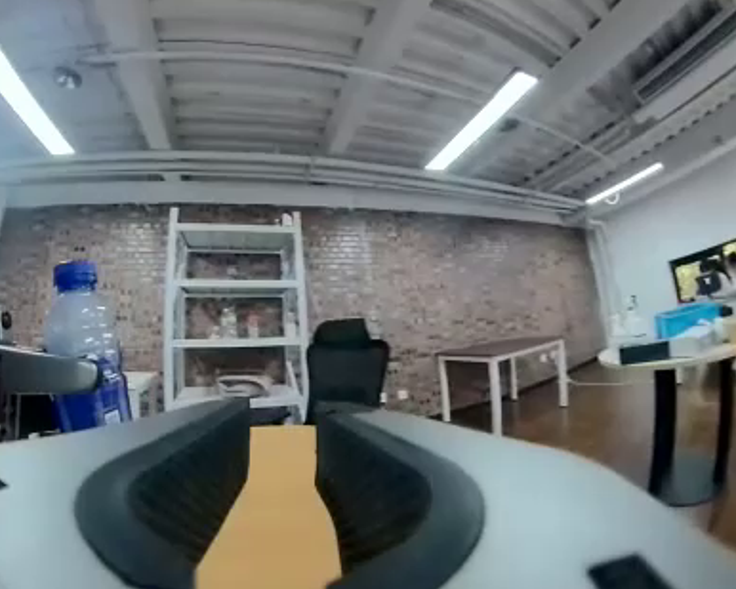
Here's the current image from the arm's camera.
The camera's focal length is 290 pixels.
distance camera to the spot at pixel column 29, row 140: 1.3 metres.
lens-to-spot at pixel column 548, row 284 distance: 4.3 metres.
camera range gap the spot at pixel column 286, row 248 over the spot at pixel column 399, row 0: 1.4 metres.
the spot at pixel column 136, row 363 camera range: 2.0 metres.
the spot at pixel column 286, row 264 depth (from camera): 2.6 metres.
